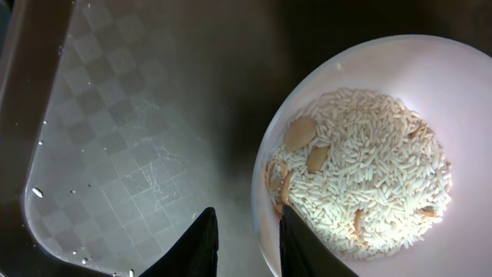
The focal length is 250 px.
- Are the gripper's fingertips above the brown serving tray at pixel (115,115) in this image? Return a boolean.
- False.
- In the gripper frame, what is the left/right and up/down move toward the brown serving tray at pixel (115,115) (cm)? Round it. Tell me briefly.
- Shift 7cm left and 3cm up.
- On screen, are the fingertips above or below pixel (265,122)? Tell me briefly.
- In the photo, the fingertips are below pixel (265,122).
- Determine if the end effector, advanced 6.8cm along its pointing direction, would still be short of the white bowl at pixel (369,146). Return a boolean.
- False
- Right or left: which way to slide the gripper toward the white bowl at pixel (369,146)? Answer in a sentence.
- Measured against the claw, the white bowl at pixel (369,146) lies right.
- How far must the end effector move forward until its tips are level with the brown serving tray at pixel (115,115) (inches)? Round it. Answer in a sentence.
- The approach depth from the fingertips to the brown serving tray at pixel (115,115) is about 2in.
